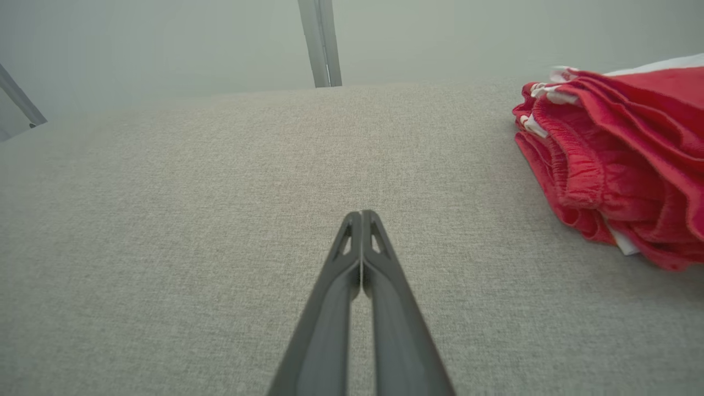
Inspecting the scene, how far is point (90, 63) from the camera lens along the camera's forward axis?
670 mm

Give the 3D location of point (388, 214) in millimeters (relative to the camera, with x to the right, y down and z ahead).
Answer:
(26, 12, 190)

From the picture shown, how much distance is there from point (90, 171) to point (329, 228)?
0.943 ft

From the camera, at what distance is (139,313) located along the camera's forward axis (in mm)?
157

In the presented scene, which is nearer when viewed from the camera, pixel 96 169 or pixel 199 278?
pixel 199 278

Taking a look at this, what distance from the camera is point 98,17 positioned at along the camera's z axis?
59.6 centimetres

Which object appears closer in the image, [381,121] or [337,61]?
[381,121]

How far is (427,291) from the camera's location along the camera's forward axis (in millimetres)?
153

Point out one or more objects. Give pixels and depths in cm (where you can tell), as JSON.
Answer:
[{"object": "tag", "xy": [624, 242], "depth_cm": 15.2}, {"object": "garment", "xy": [621, 149]}]

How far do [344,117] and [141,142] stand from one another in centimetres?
24.5

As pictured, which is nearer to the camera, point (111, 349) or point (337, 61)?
point (111, 349)

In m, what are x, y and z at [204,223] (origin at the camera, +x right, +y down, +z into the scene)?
(-0.109, 0.019, 0.200)

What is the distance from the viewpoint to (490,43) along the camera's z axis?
568mm

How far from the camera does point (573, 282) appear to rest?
0.15 metres

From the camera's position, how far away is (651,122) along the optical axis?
0.13 metres

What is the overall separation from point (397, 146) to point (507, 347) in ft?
0.55

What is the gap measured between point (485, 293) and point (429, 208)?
6.4 centimetres

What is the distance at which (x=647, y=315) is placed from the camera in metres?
0.13
